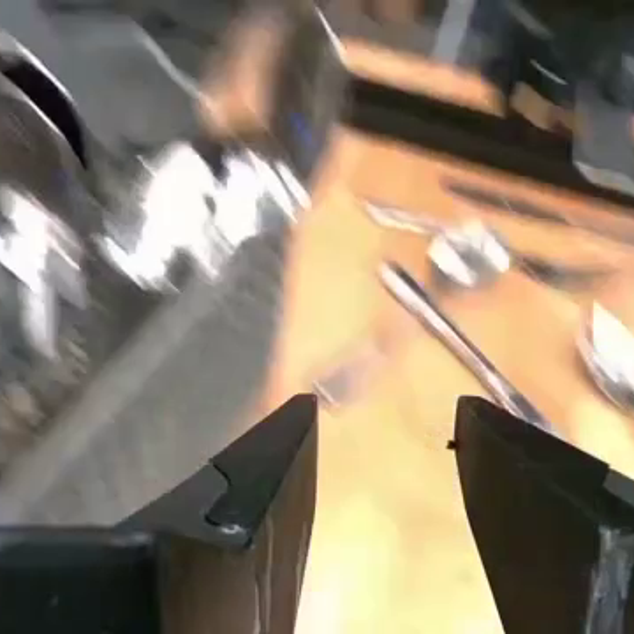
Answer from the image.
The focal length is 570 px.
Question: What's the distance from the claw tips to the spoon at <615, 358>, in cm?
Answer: 29.7

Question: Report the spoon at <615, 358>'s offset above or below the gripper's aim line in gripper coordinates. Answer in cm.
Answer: 8.5 down

